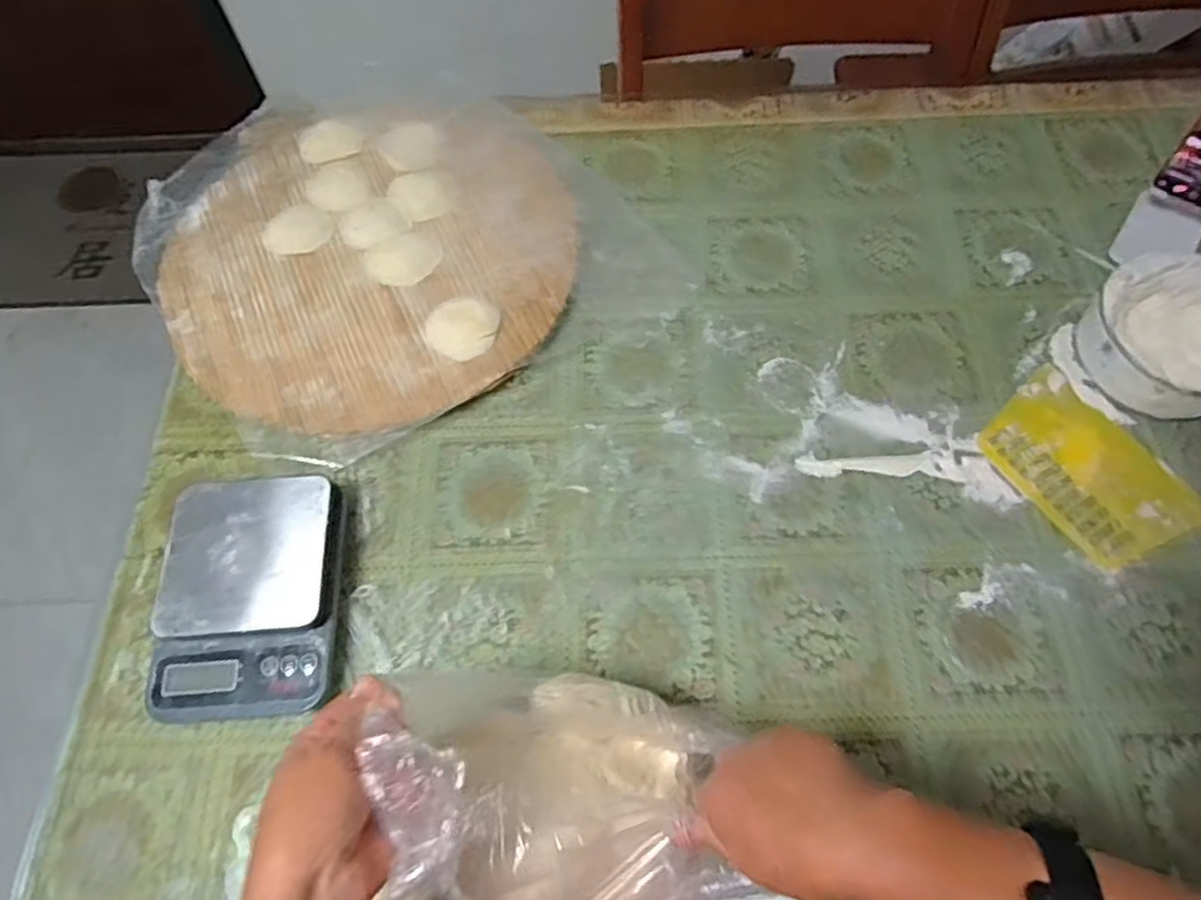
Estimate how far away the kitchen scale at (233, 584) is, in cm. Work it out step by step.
Opposite edges: (244, 479), (244, 720)
Physical size ≈ 18.8 cm
Size in pixels = 720 - 479 = 241 px
Focal length ≈ 730 px
Distance = focal length · physical size / size in pixels = 730 · 18.8 / 241 = 56.9 cm
